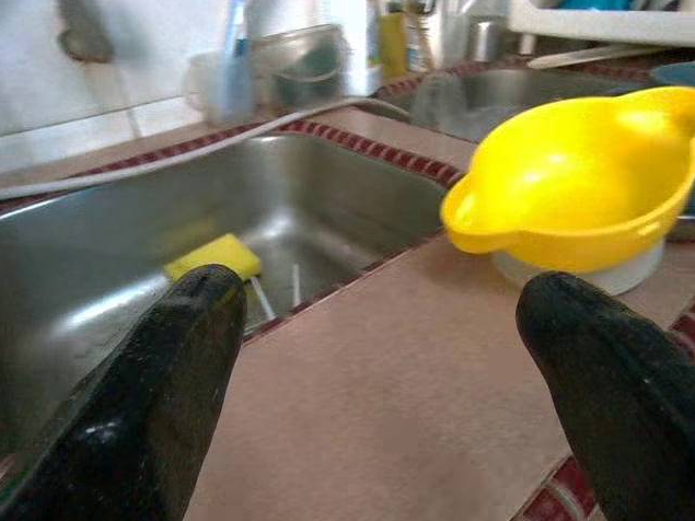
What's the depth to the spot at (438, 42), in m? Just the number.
0.717
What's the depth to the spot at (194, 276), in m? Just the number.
0.093
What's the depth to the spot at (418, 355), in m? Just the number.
0.221
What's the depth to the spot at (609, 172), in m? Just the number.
0.255
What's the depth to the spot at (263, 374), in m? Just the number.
0.217
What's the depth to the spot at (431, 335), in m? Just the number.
0.232
